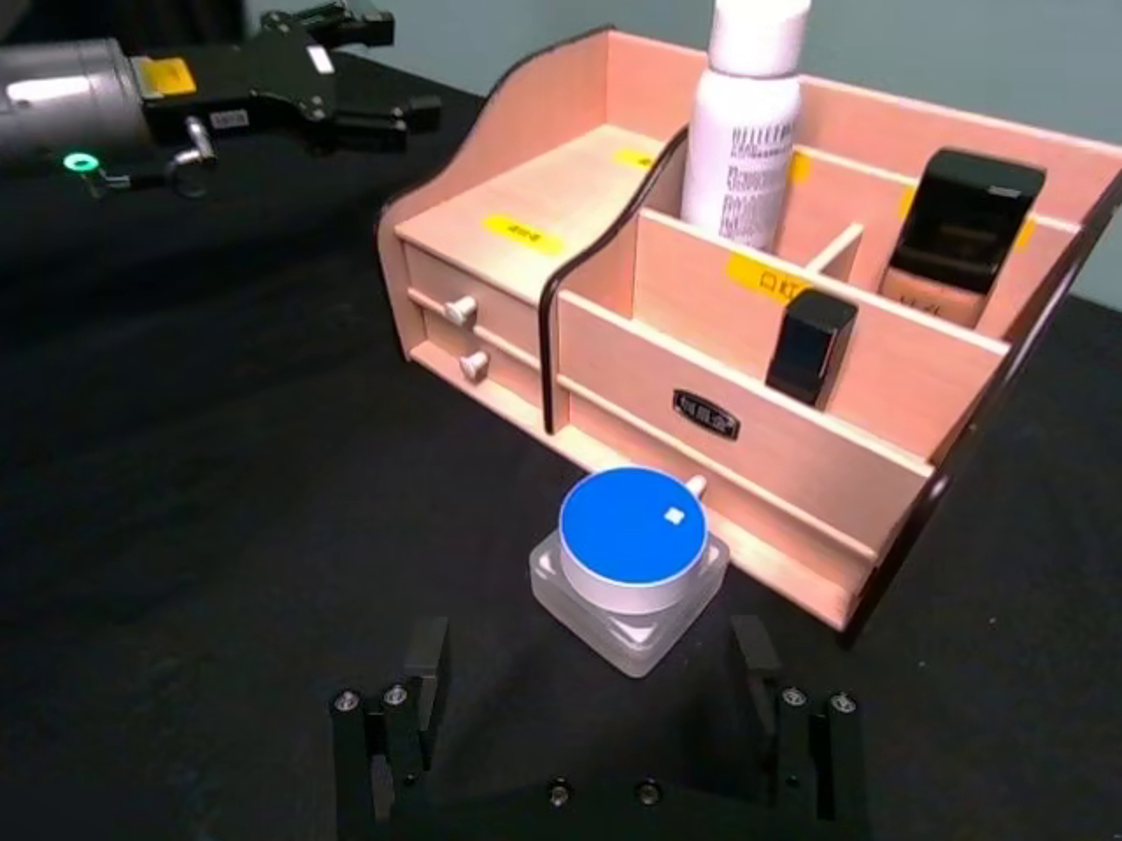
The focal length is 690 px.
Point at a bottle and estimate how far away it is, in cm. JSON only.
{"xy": [745, 106], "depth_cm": 26.5}
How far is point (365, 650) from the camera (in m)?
0.28
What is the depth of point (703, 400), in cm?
26.8
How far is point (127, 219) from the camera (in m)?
0.54
